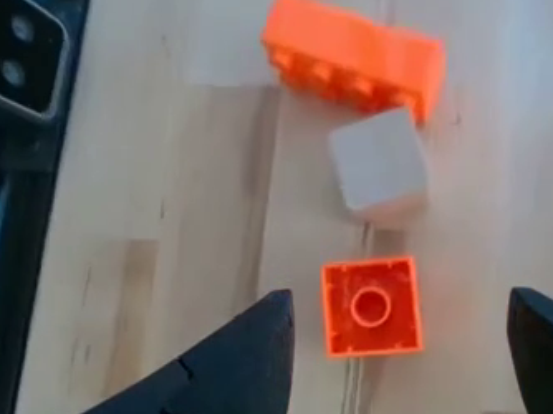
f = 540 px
Operator: Going from the bottom of the image toward the top, which do you get to later: the small red-orange block located at (370, 307) or the longer red-orange block located at (355, 57)?
Robot: The longer red-orange block
Operator: From which side should air be blown at the tan cube located at (376, 169) to move it toward the photo's middle, left or right?
Robot: Right
